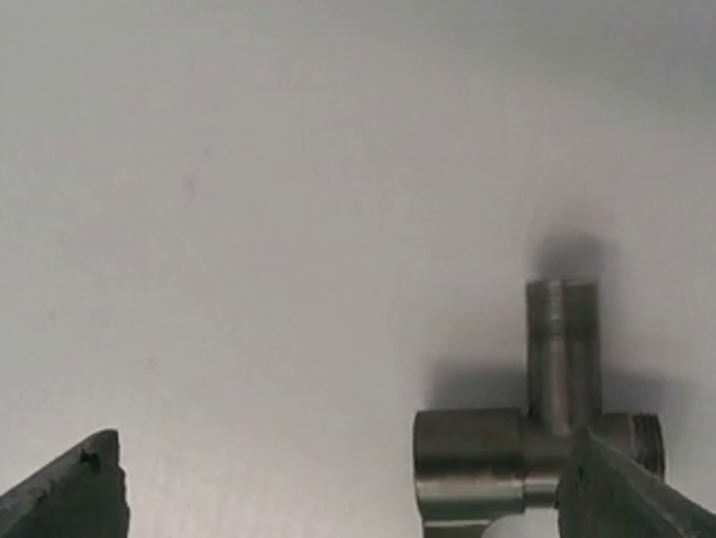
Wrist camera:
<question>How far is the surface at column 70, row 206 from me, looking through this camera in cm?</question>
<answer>Looks like 29.4 cm.</answer>
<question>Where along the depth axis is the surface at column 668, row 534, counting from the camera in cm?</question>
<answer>The depth is 9.9 cm.</answer>
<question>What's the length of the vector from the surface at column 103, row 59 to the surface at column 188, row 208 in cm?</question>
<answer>About 5.0 cm apart.</answer>
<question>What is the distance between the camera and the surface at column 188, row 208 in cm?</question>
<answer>About 28.7 cm from the camera.</answer>
